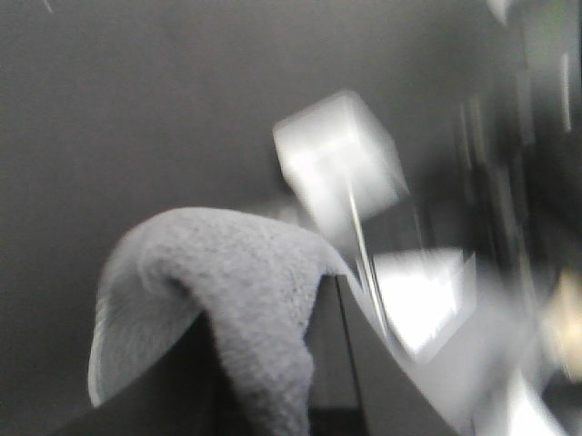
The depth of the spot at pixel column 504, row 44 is 88.7 cm.
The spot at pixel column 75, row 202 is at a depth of 41.0 cm.
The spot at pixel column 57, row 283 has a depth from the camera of 37.0 cm.
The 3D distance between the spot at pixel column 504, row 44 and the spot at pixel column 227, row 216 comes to 94.9 cm.
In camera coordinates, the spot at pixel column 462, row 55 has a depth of 81.3 cm.
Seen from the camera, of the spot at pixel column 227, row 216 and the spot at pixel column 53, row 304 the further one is the spot at pixel column 53, row 304.
